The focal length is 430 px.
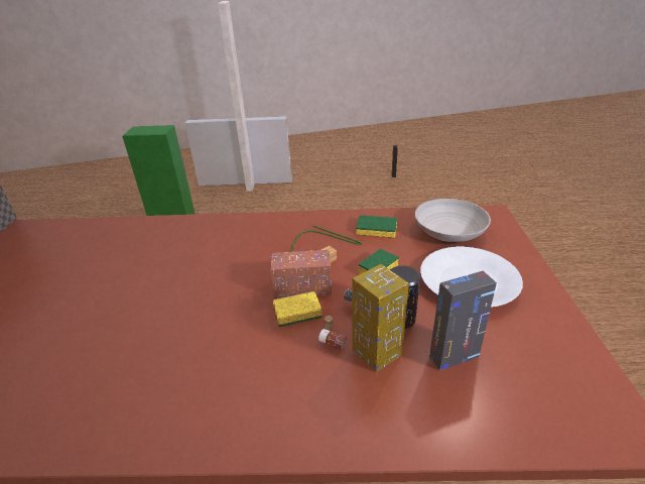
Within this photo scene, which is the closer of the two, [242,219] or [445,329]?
[445,329]

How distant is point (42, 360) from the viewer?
2.848 ft

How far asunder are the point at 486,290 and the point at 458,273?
0.313m

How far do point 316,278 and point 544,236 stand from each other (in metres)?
2.076

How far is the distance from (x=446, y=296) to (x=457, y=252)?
393mm

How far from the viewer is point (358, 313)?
2.576 ft

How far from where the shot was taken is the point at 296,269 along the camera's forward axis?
3.136 feet

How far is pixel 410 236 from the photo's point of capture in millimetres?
1189

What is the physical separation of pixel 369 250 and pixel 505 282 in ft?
1.113

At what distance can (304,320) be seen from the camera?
927mm

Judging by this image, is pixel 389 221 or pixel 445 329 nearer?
pixel 445 329

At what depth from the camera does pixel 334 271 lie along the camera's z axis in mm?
1071

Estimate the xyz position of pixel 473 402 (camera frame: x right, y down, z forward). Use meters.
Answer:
(0.262, 0.279, 0.749)

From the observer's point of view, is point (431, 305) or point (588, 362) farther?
point (431, 305)

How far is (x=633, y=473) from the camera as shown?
65.2 centimetres

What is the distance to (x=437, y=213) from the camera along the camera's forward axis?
4.105ft

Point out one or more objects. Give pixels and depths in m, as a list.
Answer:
- box (461, 319): 0.747 m
- battery (333, 339): 0.853 m

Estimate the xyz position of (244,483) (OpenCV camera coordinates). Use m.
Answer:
(-0.122, 0.378, 0.676)
